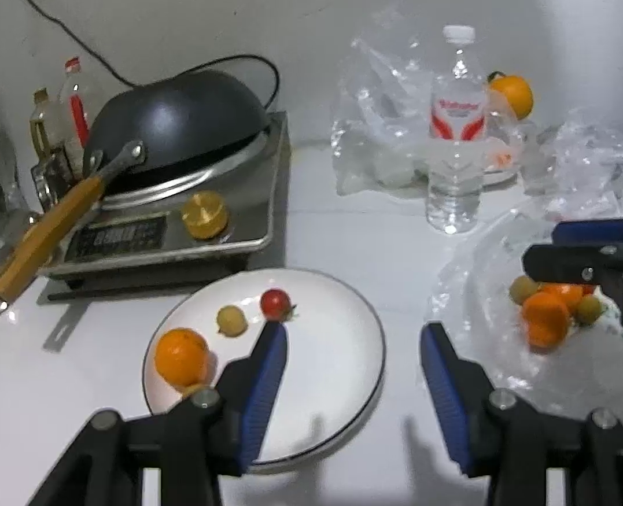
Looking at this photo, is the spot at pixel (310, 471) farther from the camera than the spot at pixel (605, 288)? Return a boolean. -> True
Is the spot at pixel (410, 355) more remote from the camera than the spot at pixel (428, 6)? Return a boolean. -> False
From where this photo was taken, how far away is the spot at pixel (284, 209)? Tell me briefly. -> Somewhere near 470 mm.
